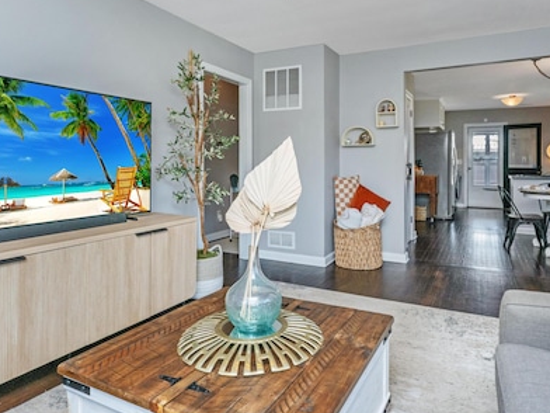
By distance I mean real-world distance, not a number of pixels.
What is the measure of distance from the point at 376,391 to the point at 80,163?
85.9 inches

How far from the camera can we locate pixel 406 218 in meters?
4.64

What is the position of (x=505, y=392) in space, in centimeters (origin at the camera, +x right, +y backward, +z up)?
(73, -122, -59)

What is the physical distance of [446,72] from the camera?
5554 millimetres

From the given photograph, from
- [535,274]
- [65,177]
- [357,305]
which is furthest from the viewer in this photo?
[535,274]

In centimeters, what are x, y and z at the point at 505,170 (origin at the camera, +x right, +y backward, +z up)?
(579, -941, 90)

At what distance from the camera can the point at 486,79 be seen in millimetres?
6033

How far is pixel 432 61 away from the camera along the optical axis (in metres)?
4.15

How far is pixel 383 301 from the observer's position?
10.6 feet

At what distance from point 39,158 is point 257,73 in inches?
115

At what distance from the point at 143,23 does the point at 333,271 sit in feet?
9.73

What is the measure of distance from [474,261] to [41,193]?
4.30m

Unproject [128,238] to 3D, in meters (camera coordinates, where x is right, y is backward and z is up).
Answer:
(-0.93, -2.56, -0.20)

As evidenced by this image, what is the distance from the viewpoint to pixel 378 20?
3500 millimetres

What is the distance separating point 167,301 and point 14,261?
1.13 metres

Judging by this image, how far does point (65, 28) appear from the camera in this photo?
2629 millimetres

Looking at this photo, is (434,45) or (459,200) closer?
(434,45)

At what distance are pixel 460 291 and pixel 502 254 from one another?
5.77 ft

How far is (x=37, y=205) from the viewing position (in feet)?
7.69

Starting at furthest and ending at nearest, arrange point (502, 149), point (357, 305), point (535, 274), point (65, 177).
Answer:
point (502, 149)
point (535, 274)
point (357, 305)
point (65, 177)

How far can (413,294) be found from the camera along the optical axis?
340 centimetres

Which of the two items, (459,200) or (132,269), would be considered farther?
(459,200)
